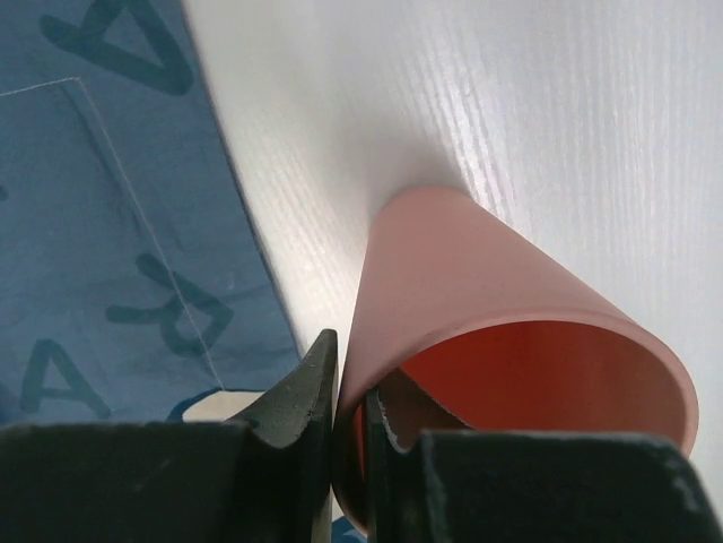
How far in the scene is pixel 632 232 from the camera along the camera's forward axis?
22.7 cm

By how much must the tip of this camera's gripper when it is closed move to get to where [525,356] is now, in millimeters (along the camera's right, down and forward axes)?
(66, 11, 17)

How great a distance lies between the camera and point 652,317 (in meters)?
0.25

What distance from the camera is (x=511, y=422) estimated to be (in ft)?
0.49

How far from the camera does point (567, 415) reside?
0.14 metres

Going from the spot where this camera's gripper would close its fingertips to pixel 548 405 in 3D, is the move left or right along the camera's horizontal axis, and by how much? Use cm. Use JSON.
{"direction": "right", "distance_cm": 6.7}

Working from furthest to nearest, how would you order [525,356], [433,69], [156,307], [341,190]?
[156,307] → [341,190] → [433,69] → [525,356]

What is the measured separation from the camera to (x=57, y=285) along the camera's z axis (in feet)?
0.74

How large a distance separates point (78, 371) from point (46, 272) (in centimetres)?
6.4

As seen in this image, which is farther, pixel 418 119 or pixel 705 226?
pixel 705 226

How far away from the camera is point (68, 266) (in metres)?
0.22

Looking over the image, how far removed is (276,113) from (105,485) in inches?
7.28

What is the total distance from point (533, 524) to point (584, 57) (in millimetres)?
211

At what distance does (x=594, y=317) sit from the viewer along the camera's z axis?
0.09 m

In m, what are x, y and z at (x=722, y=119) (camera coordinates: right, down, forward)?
(0.167, -0.072, 0.203)

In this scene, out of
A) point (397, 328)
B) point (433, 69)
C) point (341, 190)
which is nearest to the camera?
point (397, 328)

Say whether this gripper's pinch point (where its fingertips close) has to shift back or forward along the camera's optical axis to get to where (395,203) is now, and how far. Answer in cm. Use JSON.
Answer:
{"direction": "forward", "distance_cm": 5.6}

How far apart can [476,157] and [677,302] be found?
150 mm

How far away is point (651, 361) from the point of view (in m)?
0.11

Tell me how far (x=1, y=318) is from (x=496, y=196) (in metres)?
0.27

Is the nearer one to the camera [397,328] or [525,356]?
[397,328]

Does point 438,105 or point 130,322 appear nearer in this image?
point 438,105

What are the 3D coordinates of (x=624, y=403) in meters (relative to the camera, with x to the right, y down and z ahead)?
(0.074, 0.036, 0.124)

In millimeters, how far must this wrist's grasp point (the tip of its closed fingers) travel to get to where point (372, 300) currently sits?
26

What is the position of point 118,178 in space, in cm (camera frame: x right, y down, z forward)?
(-11.2, -4.5, 20.3)

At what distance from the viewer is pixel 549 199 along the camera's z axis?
0.711 ft

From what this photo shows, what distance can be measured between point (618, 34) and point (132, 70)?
0.672ft
